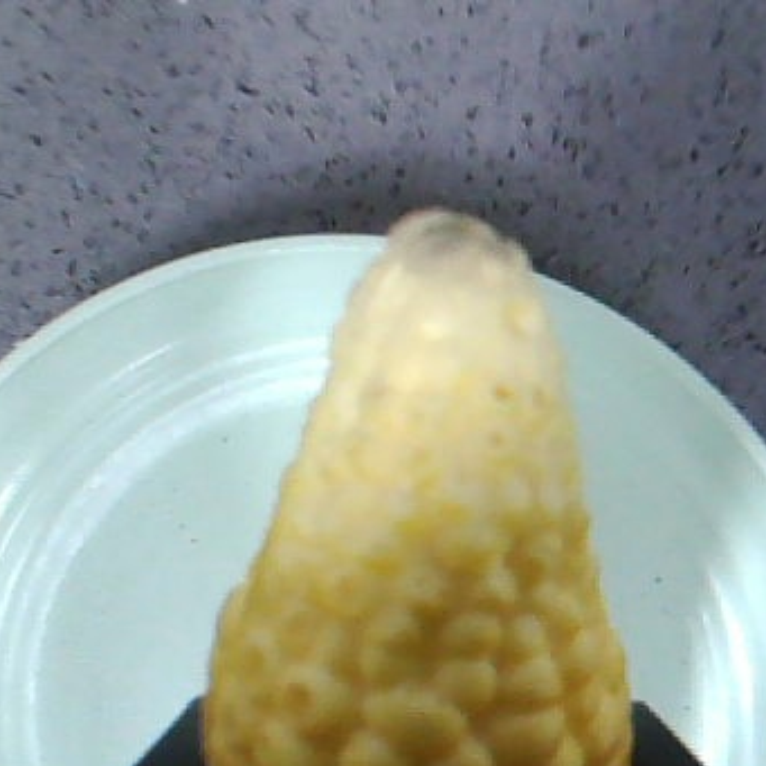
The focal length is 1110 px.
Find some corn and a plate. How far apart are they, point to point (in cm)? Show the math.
Corn: pixel (416, 701), depth ≈ 8.5 cm
Plate: pixel (68, 533), depth ≈ 22.7 cm
Offset across the image ≈ 7.2 cm
Depth offset = 22.7 - 8.5 = 14.2 cm
Distance = √(offset across the image² + depth offset²) = √(7.2² + 14.2²) = 15.9 cm
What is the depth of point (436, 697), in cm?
8.5
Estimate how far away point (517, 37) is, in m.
0.222
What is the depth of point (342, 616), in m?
0.086
